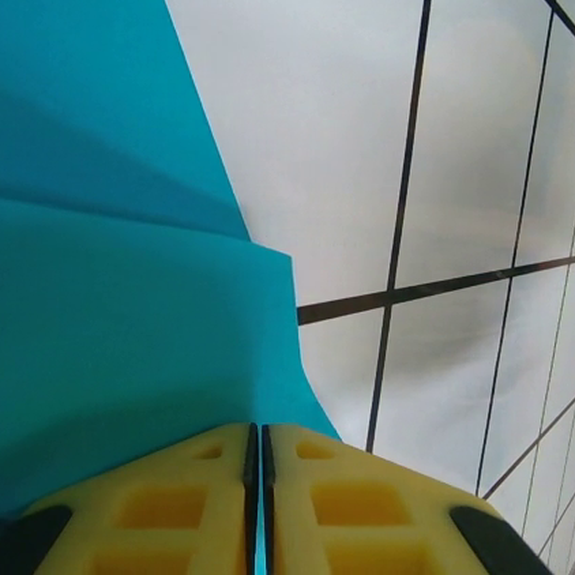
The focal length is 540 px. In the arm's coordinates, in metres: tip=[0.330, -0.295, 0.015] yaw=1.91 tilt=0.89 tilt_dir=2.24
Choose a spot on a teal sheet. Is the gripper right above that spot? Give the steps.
Teal sheet: at (14, 349)
Spot straight below the gripper: (236, 435)
Gap right in the picture ≈ -0.039 m
Gap up in the picture ≈ 0.030 m
Picture right, in the arm's axes = (cos(yaw), sin(yaw)) = (cos(1.91), sin(1.91)) = (-0.333, 0.943)
Picture up, in the arm's axes = (-sin(yaw), cos(yaw)) = (-0.943, -0.333)
Move = gap right × picture right + gap up × picture up = -0.039 × (-0.333, 0.943) + 0.030 × (-0.943, -0.333) = (-0.015, -0.047) m
New position = tip + move = (0.330, -0.295) + (-0.015, -0.047) = (0.315, -0.342) m
Distance to move = √((-0.015)² + (-0.047)²) = 0.049 m
Lined up (within 0.02 m)? 0.049 ≥ 0.02, so no
